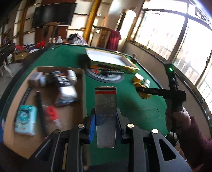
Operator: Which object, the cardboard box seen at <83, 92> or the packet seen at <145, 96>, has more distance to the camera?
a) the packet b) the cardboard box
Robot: a) the packet
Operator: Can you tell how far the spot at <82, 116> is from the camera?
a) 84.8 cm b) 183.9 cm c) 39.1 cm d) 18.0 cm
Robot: d) 18.0 cm
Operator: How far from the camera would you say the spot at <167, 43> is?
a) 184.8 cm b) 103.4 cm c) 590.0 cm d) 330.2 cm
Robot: b) 103.4 cm
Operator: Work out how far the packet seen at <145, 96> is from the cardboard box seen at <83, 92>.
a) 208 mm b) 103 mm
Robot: a) 208 mm
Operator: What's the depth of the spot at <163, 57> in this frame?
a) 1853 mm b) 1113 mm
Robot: b) 1113 mm
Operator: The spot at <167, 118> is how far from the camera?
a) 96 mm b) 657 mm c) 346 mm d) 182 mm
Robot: d) 182 mm
